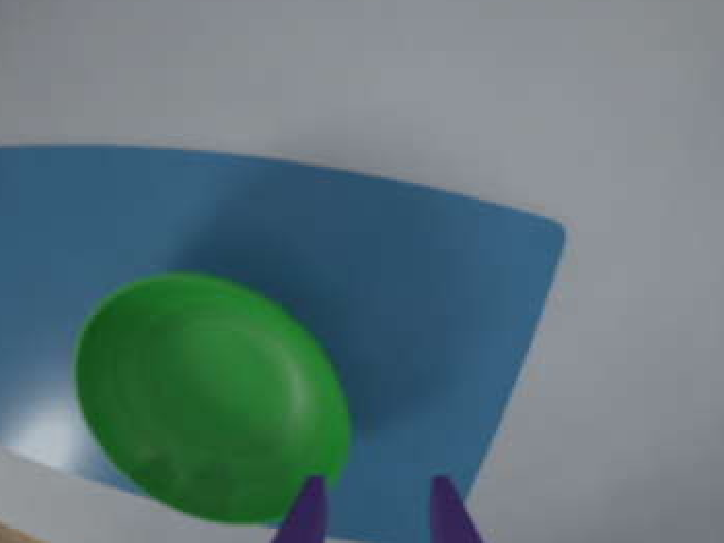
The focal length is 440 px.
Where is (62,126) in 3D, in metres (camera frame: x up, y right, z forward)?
(0.089, -0.167, 0.198)

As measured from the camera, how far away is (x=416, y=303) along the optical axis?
0.220 metres

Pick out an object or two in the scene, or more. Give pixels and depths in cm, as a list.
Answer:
- bowl [208, 397]: 23.6 cm

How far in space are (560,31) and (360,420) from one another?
0.777ft

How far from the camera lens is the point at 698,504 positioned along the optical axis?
260 millimetres

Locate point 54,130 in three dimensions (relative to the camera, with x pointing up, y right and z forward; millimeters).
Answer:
(88, -173, 199)

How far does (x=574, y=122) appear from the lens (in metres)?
0.191

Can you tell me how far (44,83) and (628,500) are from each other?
0.488 m

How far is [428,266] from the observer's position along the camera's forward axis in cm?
21.4

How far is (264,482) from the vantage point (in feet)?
0.765

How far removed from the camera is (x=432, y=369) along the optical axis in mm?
230

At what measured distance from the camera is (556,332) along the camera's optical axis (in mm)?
222

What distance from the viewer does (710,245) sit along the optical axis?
201mm
